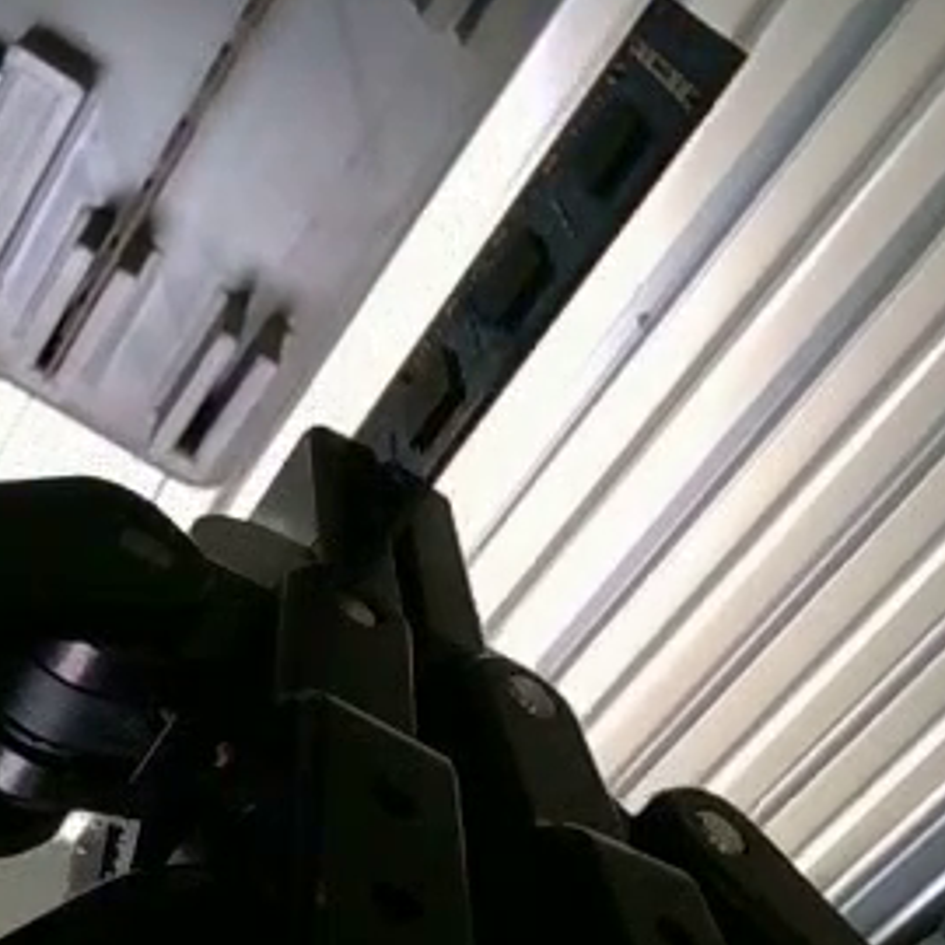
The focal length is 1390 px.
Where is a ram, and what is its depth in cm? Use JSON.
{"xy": [558, 225], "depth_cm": 13.8}
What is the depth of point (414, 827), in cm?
9.0
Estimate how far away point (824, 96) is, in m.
0.30
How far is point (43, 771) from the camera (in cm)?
10.5
